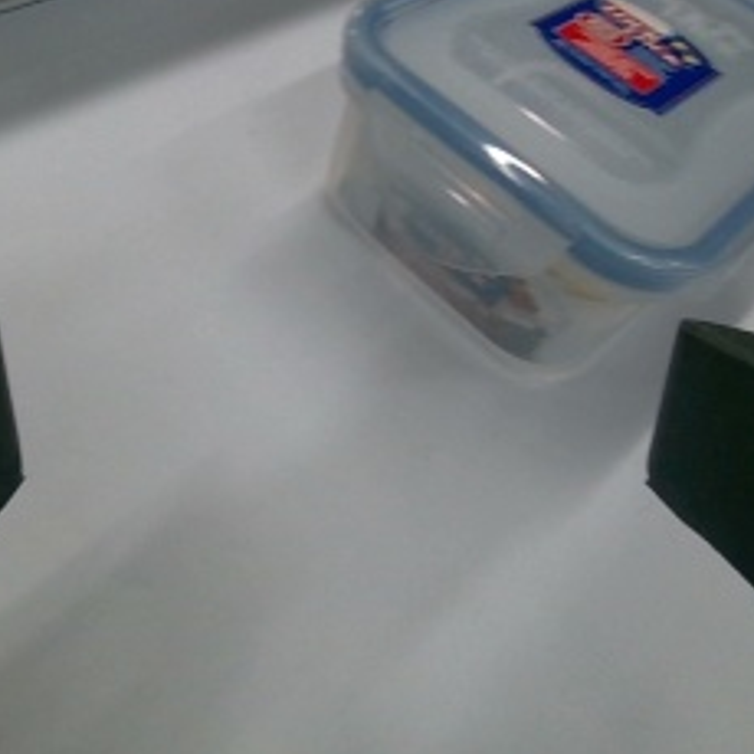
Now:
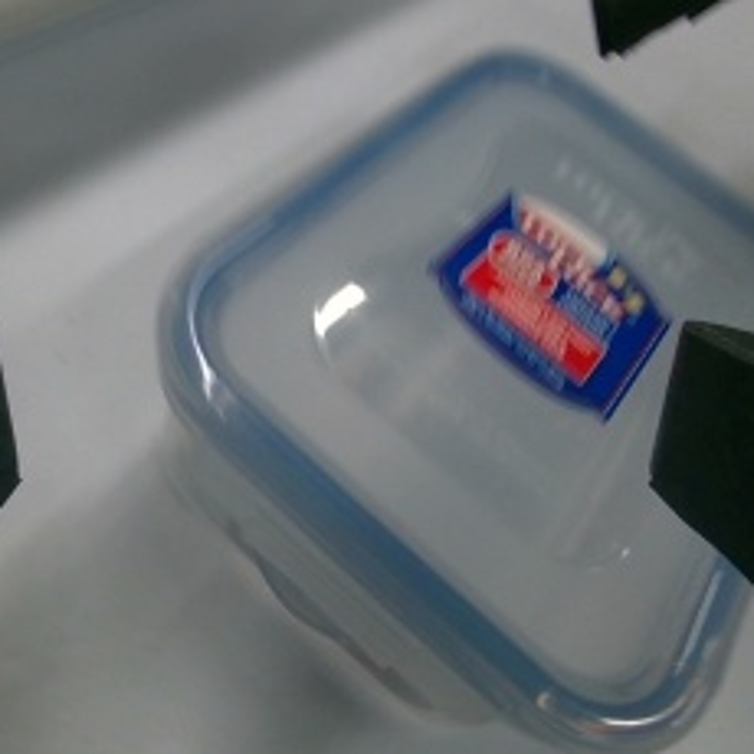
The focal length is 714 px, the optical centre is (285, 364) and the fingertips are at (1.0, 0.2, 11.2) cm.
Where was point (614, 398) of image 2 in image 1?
[666, 104]
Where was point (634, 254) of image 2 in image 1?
[694, 35]
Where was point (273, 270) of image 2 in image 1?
[422, 12]
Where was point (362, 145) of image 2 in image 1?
out of view
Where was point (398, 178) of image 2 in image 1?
out of view
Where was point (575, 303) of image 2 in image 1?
[643, 53]
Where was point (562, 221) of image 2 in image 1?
[635, 11]
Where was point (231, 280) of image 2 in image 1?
[392, 15]
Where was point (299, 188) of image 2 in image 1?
out of view
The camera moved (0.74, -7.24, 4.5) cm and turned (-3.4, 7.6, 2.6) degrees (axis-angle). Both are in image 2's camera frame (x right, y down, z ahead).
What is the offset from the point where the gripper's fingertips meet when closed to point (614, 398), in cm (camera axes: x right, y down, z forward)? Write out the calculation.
In image 1: (666, 104)
Lens distortion: small
With the camera's turn undone = (666, 104) rotated by (3.4, -7.6, -2.6) degrees = (547, 57)
Parallax in y = 57 − 398 = -341 px
Pixels from centre = 57 − 364 = -307 px
Depth = (focal length × move down − pixels from centre × move ahead) ÷ parallax = (714 × (-7.24) − (-307) × 4.5) ÷ (-341) = (-5169.36 − (-1381.5)) ÷ (-341) = -3787.86 ÷ (-341) = 11.1 cm
Right of the camera = (x − centre x) × depth ÷ focal length = (614 − 285) × 11.1 ÷ 714 = 5.1 cm
Down from the camera = (y − centre y) × depth ÷ focal length = (398 − 364) × 11.1 ÷ 714 = 0.5 cm
Offset = (right, down, depth) − fingertips = (5.1, 0.5, 11.1) − (1.0, 0.2, 11.2) = (4.1, 0.3, -0.1) cm
Between the fingers? maybe
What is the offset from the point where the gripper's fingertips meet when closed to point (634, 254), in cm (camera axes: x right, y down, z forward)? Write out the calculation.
In image 1: (694, 35)
Lens distortion: small
With the camera's turn undone = (694, 35) rotated by (3.4, -7.6, -2.6) degrees = (571, -11)
Parallax in y = -11 − 254 = -265 px
Pixels from centre = -11 − 364 = -375 px
Depth = (focal length × move down − pixels from centre × move ahead) ÷ parallax = (714 × (-7.24) − (-375) × 4.5) ÷ (-265) = (-5169.36 − (-1687.5)) ÷ (-265) = -3481.86 ÷ (-265) = 13.1 cm
Right of the camera = (x − centre x) × depth ÷ focal length = (634 − 285) × 13.1 ÷ 714 = 6.4 cm
Down from the camera = (y − centre y) × depth ÷ focal length = (254 − 364) × 13.1 ÷ 714 = -2.0 cm
Offset = (right, down, depth) − fingertips = (6.4, -2.0, 13.1) − (1.0, 0.2, 11.2) = (5.4, -2.2, 1.9) cm
Between the fingers? no
